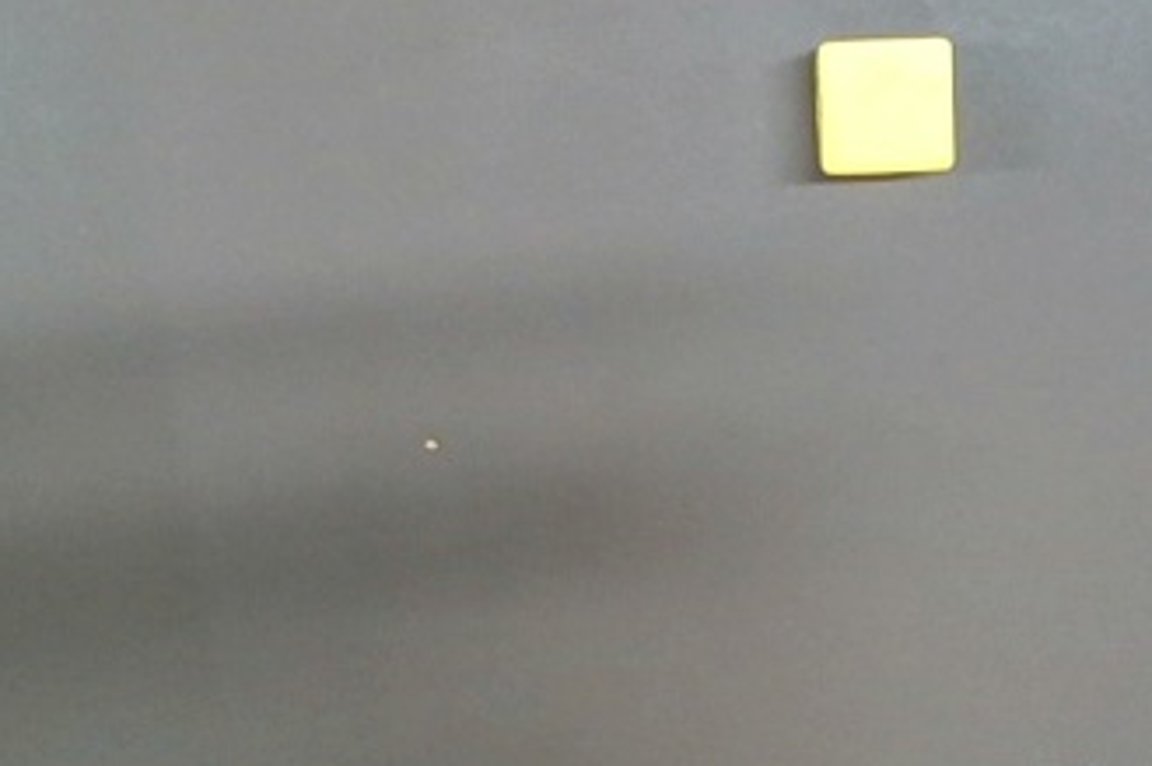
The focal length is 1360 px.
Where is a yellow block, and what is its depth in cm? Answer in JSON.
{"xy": [880, 89], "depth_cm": 50.3}
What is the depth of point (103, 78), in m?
0.564
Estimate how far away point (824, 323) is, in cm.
56.5
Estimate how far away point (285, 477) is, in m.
0.585
